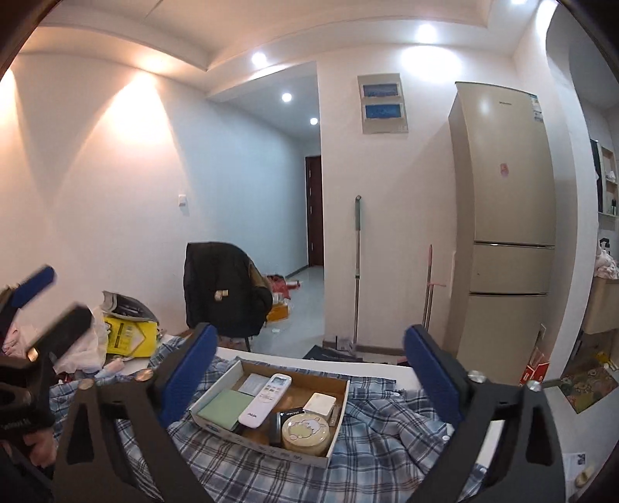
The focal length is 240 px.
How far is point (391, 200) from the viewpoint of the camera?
150.4cm

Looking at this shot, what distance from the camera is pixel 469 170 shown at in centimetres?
91.7

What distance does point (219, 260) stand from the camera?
152.9 cm

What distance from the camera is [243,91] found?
6.383 feet

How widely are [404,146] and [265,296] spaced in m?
1.399

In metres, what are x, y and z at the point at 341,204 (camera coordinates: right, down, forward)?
(0.231, -0.382, 1.650)

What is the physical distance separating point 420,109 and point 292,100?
1726 millimetres

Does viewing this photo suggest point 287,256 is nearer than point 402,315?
No

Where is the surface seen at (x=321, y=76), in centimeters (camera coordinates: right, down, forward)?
(10.3, -145.9, 149.2)

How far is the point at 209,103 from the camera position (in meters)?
2.037

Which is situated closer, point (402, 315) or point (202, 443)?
point (202, 443)

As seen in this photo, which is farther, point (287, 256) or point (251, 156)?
point (287, 256)

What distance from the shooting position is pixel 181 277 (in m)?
1.995

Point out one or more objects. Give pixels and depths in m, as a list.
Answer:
- box [217, 420]: 0.303 m
- plaid cloth [387, 433]: 0.295 m
- yellow pack [129, 336]: 0.534 m

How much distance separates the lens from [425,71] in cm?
118.2

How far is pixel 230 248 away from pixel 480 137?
1631 mm

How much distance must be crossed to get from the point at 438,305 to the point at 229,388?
1.516m

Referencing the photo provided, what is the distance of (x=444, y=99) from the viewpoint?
119.0 cm
